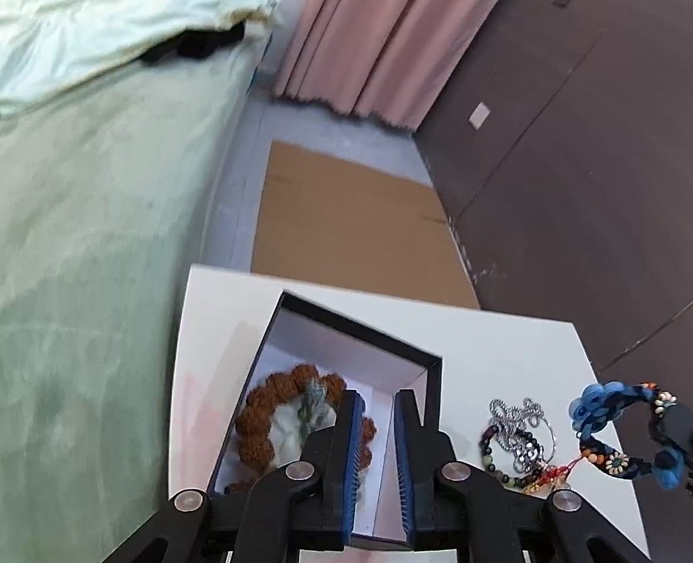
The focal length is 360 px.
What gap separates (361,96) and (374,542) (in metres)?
1.625

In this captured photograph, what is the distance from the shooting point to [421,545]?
2.39 inches

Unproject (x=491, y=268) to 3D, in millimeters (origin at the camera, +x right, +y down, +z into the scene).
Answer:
(445, -45, 1051)

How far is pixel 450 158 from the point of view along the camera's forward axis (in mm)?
1367

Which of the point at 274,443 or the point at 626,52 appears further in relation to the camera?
the point at 626,52

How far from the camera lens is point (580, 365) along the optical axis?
1.171 ft

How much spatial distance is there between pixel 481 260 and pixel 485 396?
0.898m

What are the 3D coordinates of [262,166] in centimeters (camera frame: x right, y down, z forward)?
(-27.6, -37.4, 111.6)

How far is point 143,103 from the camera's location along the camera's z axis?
1.211ft

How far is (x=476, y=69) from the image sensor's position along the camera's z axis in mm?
1265

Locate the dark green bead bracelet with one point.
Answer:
[314,408]

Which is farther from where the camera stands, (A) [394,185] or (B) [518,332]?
(A) [394,185]

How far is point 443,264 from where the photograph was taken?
113.5cm

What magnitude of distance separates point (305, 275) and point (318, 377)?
68.6cm

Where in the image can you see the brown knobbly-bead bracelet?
(267, 423)

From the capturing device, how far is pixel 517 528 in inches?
2.23

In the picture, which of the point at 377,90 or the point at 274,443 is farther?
the point at 377,90

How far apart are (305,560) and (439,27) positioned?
164.9 centimetres

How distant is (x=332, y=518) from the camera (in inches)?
2.39
